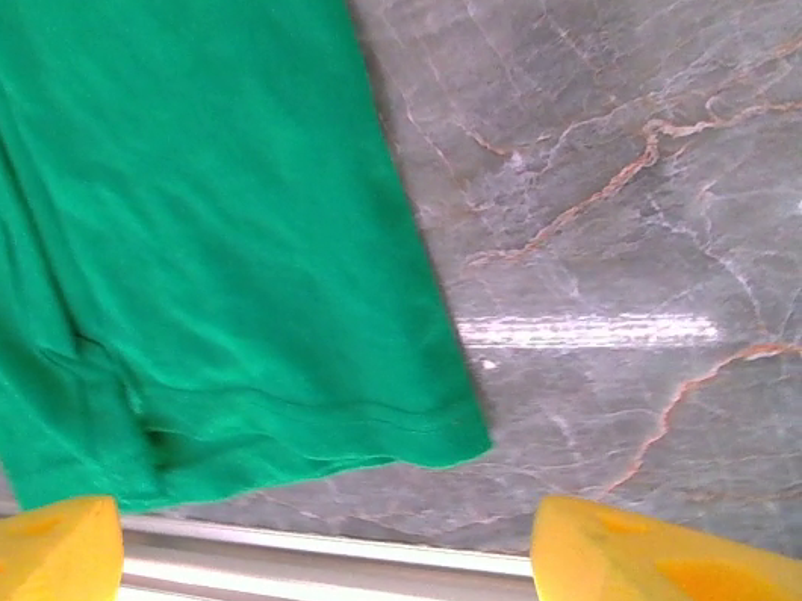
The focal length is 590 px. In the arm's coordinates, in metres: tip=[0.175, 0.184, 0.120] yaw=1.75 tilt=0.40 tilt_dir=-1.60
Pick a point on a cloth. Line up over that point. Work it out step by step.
Cloth: at (114, 168)
Going straight down, the gripper lands at: (455, 300)
Gap right in the image: about -0.117 m
Gap up in the image: about 0.035 m
Image right, in the arm's axes = (cos(yaw), sin(yaw)) = (cos(1.75), sin(1.75)) = (-0.178, 0.984)
Image up, in the arm's axes = (-sin(yaw), cos(yaw)) = (-0.984, -0.178)
Move = gap right * image right + gap up * image up = -0.117 * (-0.178, 0.984) + 0.035 * (-0.984, -0.178) = (-0.014, -0.121) m
New position = tip + move = (0.175, 0.184) + (-0.014, -0.121) = (0.161, 0.063) m
Length of the move = sqrt((-0.014)^2 + (-0.121)^2) = 0.122 m
Lined up already (within 0.02 m)? 0.122 >= 0.02, so no
